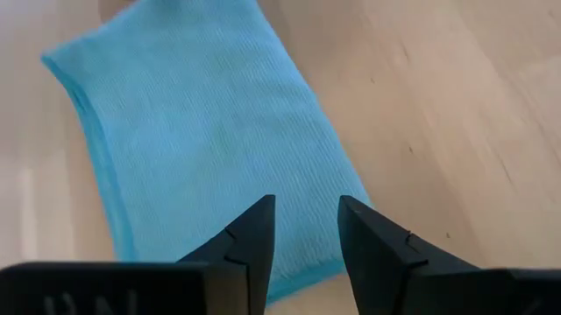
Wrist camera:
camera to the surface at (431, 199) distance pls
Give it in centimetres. 14.8 cm.
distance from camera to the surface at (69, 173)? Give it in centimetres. 21.2 cm.
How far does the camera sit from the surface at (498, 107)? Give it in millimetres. 150 mm.
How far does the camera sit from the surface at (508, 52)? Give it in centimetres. 15.5 cm.
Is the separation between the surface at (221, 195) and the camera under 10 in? Yes.
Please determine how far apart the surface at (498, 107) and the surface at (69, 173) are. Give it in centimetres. 28.5 cm.
